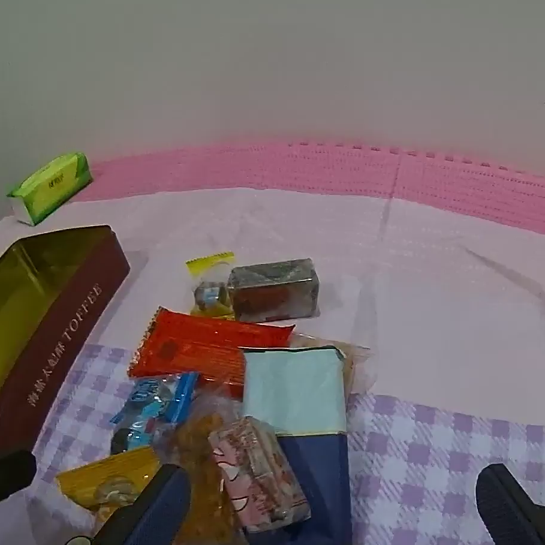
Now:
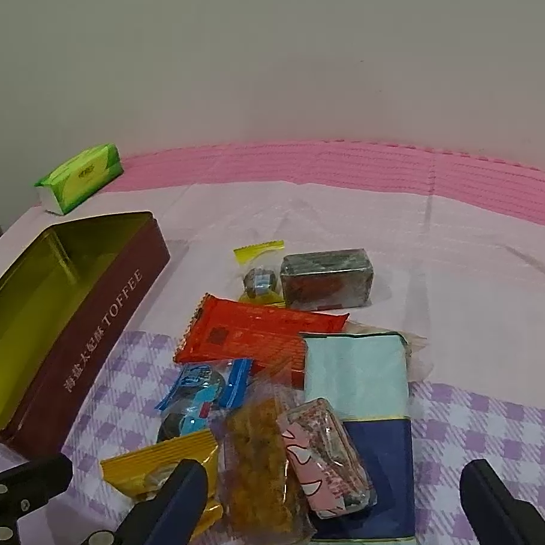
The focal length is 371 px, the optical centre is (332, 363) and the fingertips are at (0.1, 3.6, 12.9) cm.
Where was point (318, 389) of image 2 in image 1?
[255, 404]
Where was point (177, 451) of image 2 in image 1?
[122, 466]
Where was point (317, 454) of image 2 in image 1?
[245, 472]
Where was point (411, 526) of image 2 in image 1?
[348, 540]
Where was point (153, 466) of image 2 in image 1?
[102, 480]
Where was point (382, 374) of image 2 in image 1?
[317, 389]
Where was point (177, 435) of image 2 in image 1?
[124, 450]
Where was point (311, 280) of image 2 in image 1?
[256, 292]
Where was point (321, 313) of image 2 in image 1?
[267, 325]
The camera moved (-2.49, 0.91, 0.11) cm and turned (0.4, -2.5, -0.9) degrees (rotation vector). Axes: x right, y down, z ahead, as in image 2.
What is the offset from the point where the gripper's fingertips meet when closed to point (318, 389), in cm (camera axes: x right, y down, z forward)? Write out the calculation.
In image 1: (255, 404)
Lens distortion: small
Without the rotation = (255, 404) rotated by (-0.4, 2.5, 0.9) degrees = (271, 405)
Parallax in x = 271 - 318 = -47 px
Pixels from centre = 271 - 332 = -61 px
Depth = (focal length * move right - pixels from centre * move ahead) / parallax = (371 * (-2.49) - (-61) * 0.11) / (-47) = (-923.79 - (-6.71)) / (-47) = -917.08 / (-47) = 19.5 cm
Right of the camera = (x - centre x) * depth / focal length = (318 - 332) * 19.5 / 371 = -0.7 cm
Down from the camera = (y - centre y) * depth / focal length = (389 - 363) * 19.5 / 371 = 1.4 cm
Offset = (right, down, depth) - fingertips = (-0.7, 1.4, 19.5) - (0.1, 3.6, 12.9) = (-0.8, -2.2, 6.6) cm
Between the fingers? no
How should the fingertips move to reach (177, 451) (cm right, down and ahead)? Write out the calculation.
In image 1: (122, 466)
Lens distortion: too large to triangulate
Depth by eye ≈ 16.2 cm
Right of the camera ≈ -7.4 cm
Down from the camera ≈ 4.2 cm
Offset = (right, down, depth) - fingertips = (-7.4, 4.2, 16.2) - (0.1, 3.6, 12.9) = (-7.5, 0.6, 3.3) cm
Between the fingers? no
